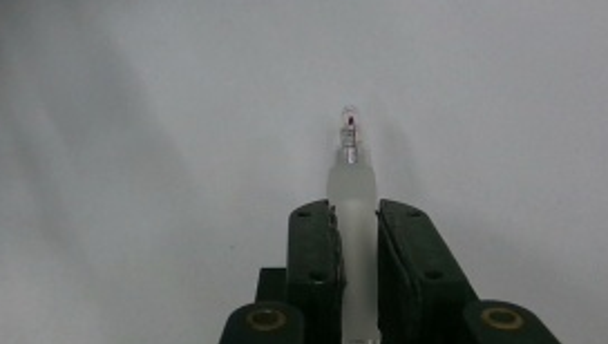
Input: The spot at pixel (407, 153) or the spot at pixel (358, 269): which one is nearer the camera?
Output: The spot at pixel (358, 269).
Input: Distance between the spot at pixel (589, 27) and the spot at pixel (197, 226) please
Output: Approx. 12.1 cm.
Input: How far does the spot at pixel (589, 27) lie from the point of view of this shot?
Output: Approx. 13.5 cm.
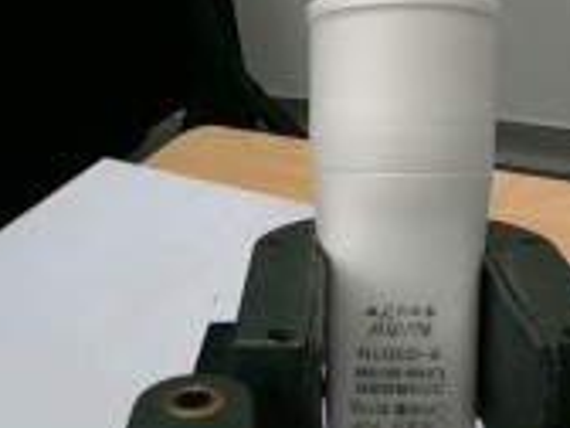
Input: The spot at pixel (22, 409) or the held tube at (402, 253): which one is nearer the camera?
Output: The held tube at (402, 253).
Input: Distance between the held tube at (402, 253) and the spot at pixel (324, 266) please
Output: Approx. 1.0 cm.
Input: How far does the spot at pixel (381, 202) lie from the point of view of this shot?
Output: Approx. 8.7 cm.
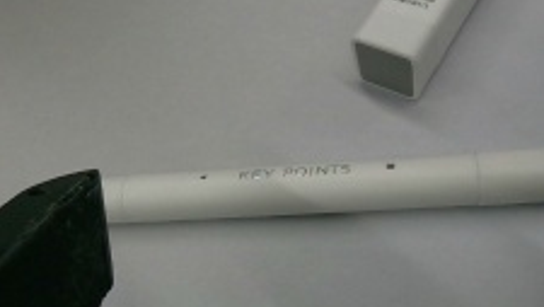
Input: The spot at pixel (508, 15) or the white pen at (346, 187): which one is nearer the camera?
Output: The white pen at (346, 187).
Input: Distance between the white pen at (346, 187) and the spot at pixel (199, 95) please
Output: Approx. 6.4 cm.
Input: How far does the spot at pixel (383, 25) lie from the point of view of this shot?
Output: Approx. 13.8 cm.
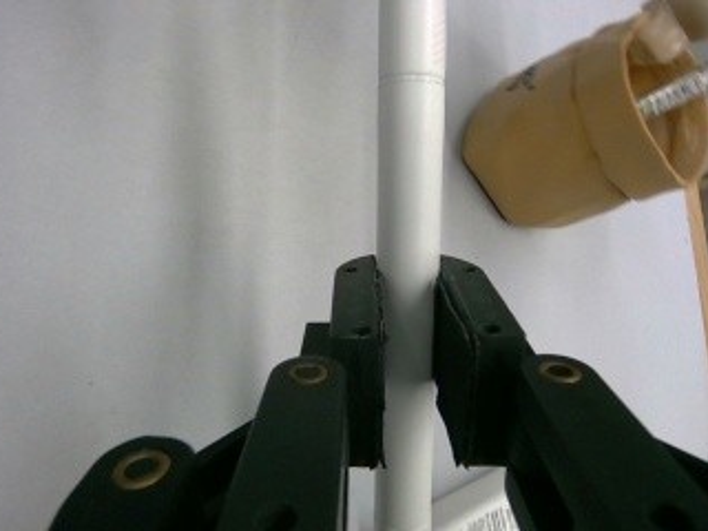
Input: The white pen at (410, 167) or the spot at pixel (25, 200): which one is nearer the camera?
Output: The white pen at (410, 167).
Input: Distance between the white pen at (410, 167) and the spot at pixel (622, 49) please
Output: Approx. 12.6 cm.
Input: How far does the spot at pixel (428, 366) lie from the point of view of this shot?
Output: Approx. 9.5 cm.
